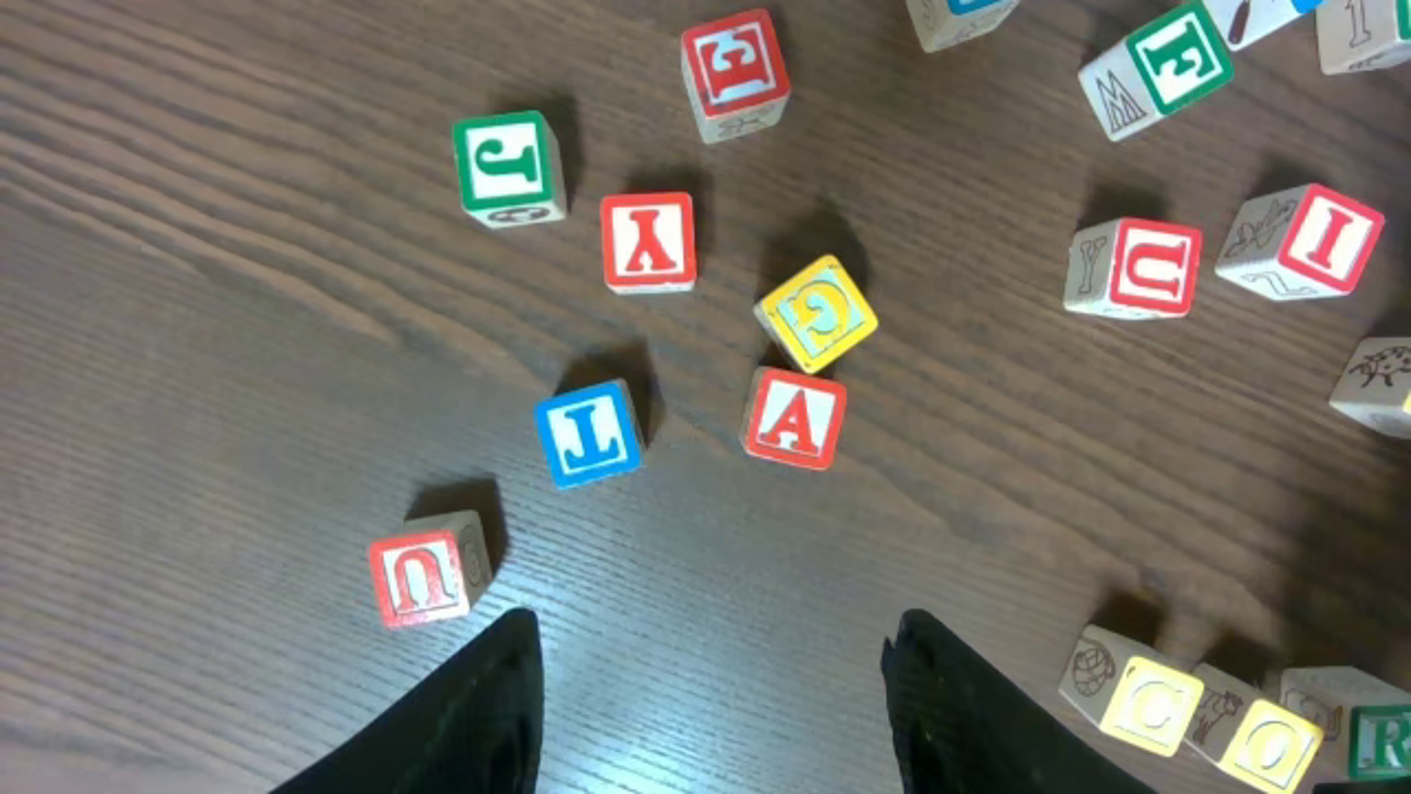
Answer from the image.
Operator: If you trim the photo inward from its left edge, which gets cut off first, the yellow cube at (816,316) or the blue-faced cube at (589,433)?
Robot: the blue-faced cube
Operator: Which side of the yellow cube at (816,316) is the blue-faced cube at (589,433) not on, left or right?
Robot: right
